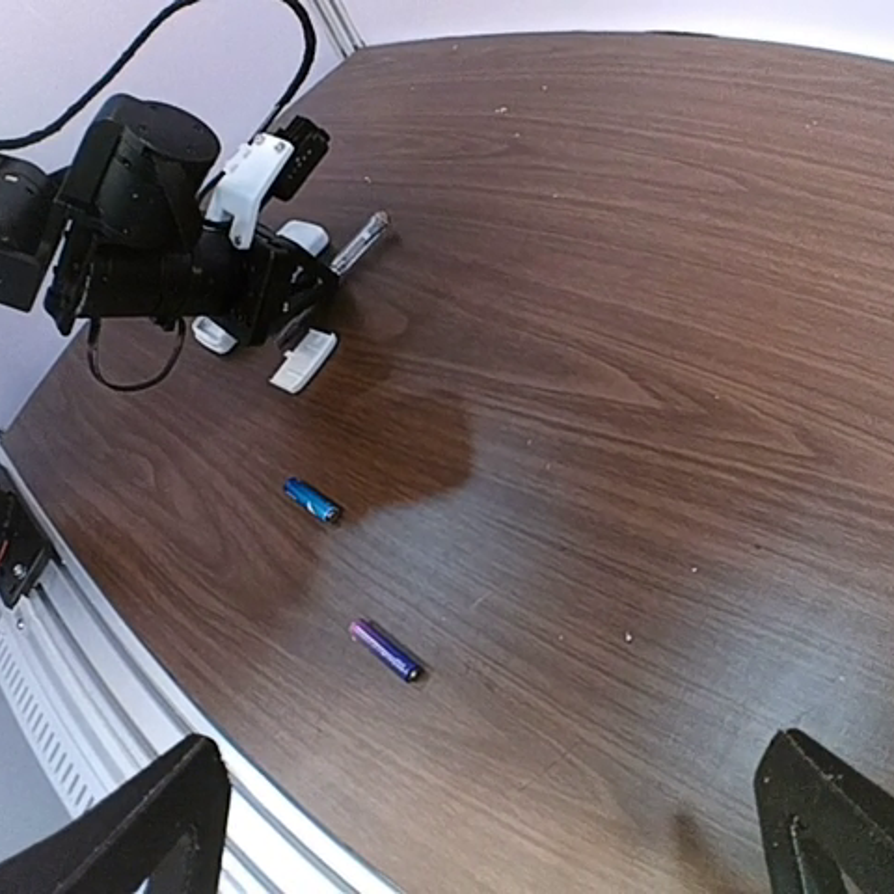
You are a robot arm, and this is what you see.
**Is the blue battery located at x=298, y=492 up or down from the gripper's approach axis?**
down

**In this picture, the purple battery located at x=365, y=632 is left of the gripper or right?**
left

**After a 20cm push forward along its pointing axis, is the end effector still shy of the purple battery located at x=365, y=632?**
no

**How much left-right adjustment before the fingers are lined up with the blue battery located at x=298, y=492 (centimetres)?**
left 11.1cm

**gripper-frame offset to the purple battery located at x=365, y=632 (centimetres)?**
left 6.1cm / down 11.8cm / forward 17.4cm

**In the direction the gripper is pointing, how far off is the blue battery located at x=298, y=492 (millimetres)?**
254mm

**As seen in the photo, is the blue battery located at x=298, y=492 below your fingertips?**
no

